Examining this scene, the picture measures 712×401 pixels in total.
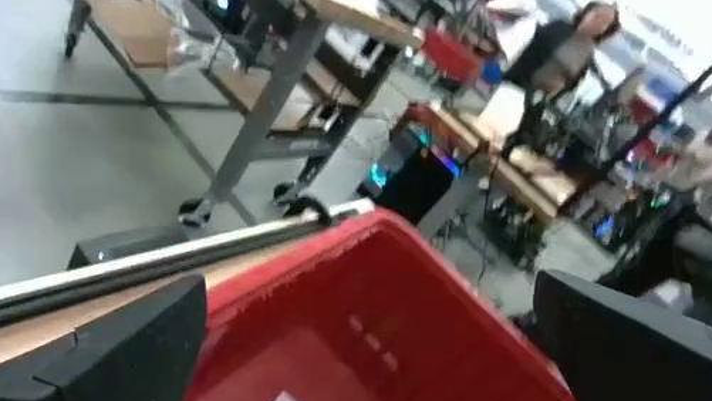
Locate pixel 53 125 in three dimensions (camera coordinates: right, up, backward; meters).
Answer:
(-1.201, 0.296, -1.763)

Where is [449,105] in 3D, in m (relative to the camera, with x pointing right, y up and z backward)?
(0.481, 0.487, -2.419)

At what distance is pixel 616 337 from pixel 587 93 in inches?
146.07

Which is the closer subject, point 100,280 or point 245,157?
point 100,280

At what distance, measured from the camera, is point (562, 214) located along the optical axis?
2083 mm

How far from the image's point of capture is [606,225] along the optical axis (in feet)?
8.739

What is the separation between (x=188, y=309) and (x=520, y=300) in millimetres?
3015

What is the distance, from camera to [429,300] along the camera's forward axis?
540mm

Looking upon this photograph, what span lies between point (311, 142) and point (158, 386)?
1.943 m

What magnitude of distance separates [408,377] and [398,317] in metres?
0.076

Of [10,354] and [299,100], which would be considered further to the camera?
[299,100]

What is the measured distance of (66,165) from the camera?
1651 millimetres

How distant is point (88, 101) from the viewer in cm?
200.4

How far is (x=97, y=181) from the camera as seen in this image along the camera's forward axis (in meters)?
1.678

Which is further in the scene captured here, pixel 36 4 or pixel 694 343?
pixel 36 4

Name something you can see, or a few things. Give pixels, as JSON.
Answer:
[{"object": "person", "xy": [570, 39]}]

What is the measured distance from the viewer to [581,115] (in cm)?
316.1

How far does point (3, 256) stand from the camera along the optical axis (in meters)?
1.259
